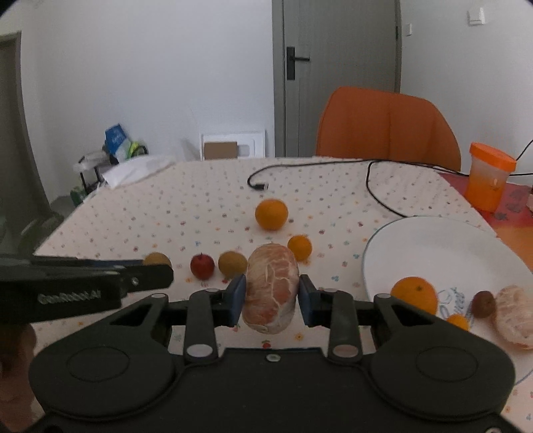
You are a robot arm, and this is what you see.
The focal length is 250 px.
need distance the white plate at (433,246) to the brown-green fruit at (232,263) Roughly 212 millimetres.
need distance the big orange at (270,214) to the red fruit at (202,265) Roughly 100 millimetres.
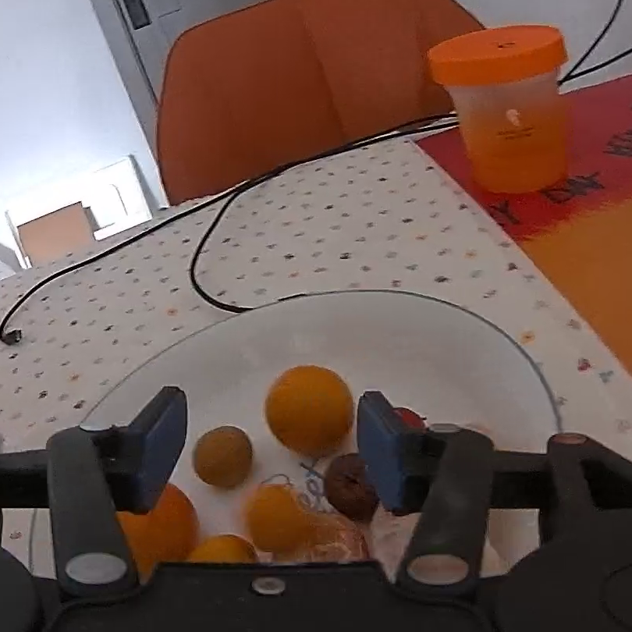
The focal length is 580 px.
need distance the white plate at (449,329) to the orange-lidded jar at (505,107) Roughly 198 millimetres.
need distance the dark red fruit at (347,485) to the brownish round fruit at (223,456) Roughly 60 millimetres.
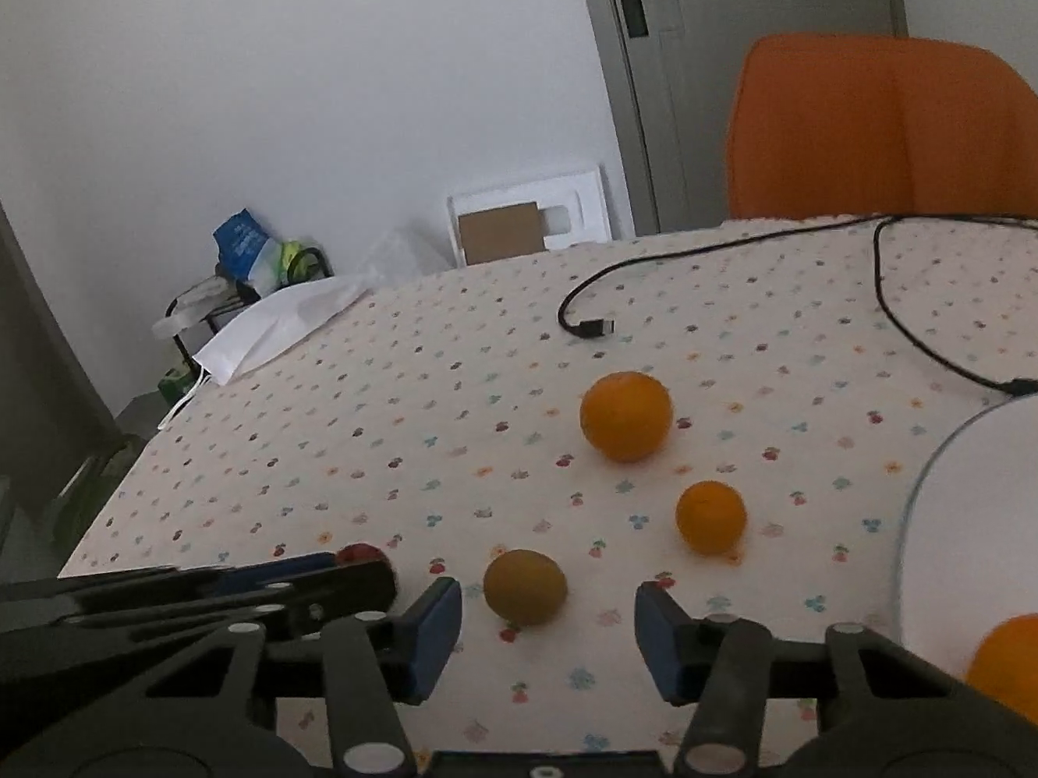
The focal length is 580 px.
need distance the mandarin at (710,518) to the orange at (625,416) Roughly 58 millimetres.
